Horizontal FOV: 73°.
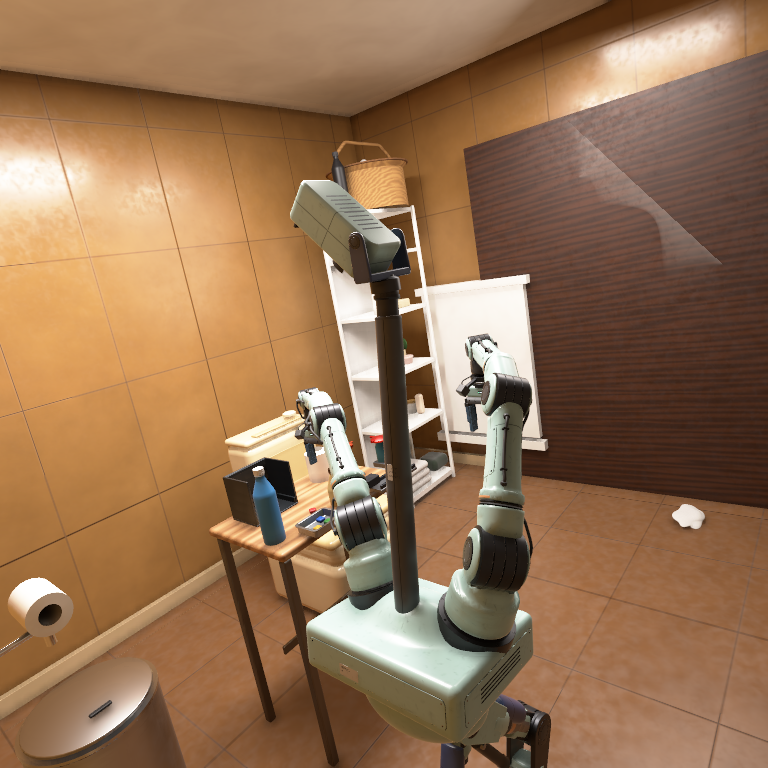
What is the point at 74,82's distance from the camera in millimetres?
2361

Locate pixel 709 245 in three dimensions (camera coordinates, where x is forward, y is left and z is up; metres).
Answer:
(2.500, -1.560, 0.664)

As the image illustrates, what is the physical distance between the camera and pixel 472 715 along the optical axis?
88.9 cm

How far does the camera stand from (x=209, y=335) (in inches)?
113.83

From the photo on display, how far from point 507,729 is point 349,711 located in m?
0.985

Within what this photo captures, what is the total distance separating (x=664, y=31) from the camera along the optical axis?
2.450 meters

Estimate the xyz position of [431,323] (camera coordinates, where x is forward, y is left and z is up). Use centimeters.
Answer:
(345.0, -31.4, 40.0)

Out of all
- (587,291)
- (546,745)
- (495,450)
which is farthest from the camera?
(587,291)

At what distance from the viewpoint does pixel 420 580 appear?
1243mm

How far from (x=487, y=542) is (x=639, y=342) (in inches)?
90.11

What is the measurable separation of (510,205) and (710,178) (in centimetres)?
100.5

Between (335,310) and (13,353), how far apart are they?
1680 millimetres

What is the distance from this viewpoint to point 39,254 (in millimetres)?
2266

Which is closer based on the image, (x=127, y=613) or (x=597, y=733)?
(x=597, y=733)

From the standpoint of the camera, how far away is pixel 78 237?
2.382m

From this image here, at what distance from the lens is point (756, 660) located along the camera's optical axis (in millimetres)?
1803

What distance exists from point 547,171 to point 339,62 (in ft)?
4.091

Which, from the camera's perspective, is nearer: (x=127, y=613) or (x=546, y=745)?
(x=546, y=745)

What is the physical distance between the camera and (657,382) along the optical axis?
9.258 feet

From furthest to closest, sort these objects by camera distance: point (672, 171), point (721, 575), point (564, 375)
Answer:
point (564, 375), point (672, 171), point (721, 575)

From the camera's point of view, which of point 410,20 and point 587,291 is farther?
point 587,291

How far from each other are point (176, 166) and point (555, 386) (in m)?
2.475

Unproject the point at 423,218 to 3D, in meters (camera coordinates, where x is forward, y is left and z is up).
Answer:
(3.556, -0.269, 1.128)
